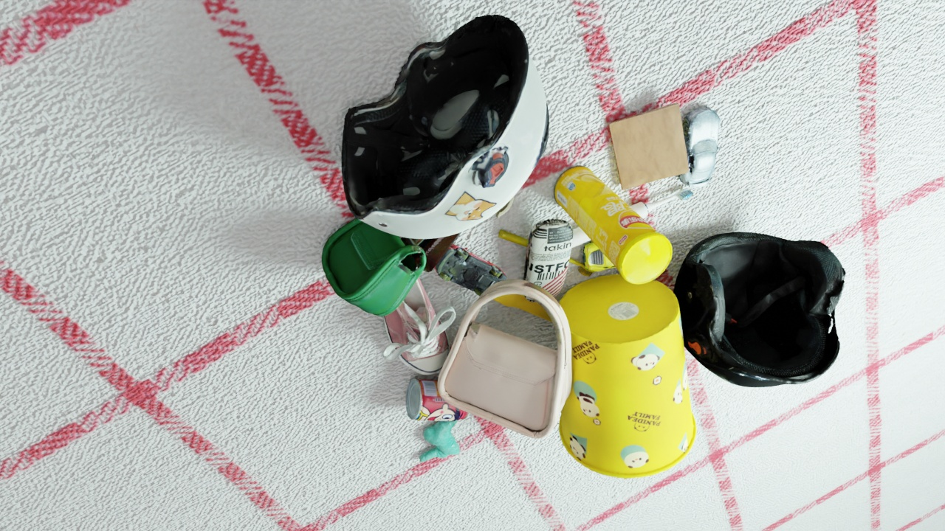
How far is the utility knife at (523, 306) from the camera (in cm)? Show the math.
Opposite edges: (495, 299), (550, 318)
Actual size parallel to the image plane ≈ 9.3 cm
Size in pixels = √((550 - 495)² + (318 - 299)²) = 58 px
Focal length ≈ 680 px
Depth = focal length · actual size / size in pixels = 680 · 9.3 / 58 = 109.0 cm
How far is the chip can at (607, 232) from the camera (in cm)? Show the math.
Opposite edges: (561, 174), (661, 274)
Actual size parallel to the image plane ≈ 19.1 cm
Size in pixels = √((661 - 561)² + (274 - 174)²) = 141 px
Depth = focal length · actual size / size in pixels = 680 · 19.1 / 141 = 92.1 cm
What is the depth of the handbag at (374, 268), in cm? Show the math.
Opposite edges: (324, 245), (411, 288)
Actual size parallel to the image plane ≈ 12.7 cm
Size in pixels = √((411 - 324)² + (288 - 245)²) = 97 px
Depth = focal length · actual size / size in pixels = 680 · 12.7 / 97 = 89.0 cm
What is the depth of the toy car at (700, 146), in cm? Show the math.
Opposite edges: (702, 106), (697, 184)
Actual size parallel to the image plane ≈ 11.6 cm
Size in pixels = √((702 - 697)² + (184 - 106)²) = 78 px
Depth = focal length · actual size / size in pixels = 680 · 11.6 / 78 = 101.1 cm
